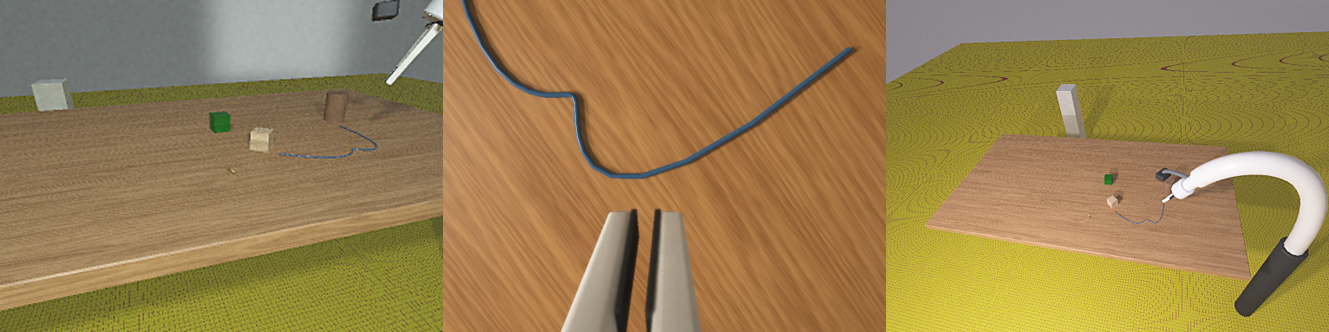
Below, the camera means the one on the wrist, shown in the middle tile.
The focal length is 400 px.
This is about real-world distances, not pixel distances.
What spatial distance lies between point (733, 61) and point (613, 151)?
7.9 centimetres

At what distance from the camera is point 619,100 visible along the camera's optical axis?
0.713ft

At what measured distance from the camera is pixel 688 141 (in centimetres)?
21.6

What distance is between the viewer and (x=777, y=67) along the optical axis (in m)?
0.207

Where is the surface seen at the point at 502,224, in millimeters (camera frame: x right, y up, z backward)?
(-91, -33, -230)

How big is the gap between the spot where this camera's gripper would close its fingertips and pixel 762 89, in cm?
13.0

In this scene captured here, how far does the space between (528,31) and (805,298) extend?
8.18 inches

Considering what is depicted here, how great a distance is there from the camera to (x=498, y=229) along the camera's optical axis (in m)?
0.231

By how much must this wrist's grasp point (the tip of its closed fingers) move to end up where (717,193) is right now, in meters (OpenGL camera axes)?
(0.033, 0.000, -0.111)

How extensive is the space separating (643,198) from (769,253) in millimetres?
74

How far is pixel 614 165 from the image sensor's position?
0.724 ft

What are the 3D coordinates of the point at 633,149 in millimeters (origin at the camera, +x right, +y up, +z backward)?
(-17, 9, -219)

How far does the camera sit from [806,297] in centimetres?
21.7

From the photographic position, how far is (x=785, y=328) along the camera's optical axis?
0.219 metres

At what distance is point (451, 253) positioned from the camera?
23.5cm

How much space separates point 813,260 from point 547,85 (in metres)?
0.172

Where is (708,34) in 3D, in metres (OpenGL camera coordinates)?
(0.023, 0.068, -0.209)

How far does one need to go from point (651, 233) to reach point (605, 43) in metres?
0.106

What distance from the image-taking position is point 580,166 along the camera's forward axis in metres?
0.223

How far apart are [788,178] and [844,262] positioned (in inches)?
2.13
